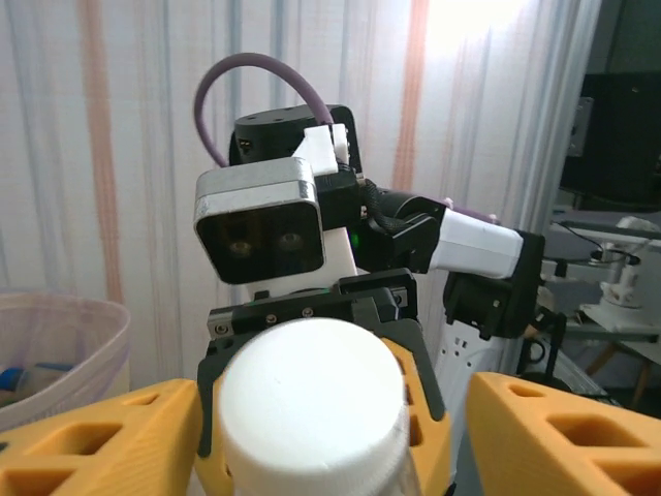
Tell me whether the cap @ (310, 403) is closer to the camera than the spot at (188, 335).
yes

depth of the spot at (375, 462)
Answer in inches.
2.7 inches

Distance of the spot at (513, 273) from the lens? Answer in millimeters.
439 millimeters

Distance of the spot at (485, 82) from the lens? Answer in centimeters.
67.4 centimeters

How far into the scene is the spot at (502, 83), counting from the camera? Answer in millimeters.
676 millimeters

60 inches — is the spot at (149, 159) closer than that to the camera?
yes

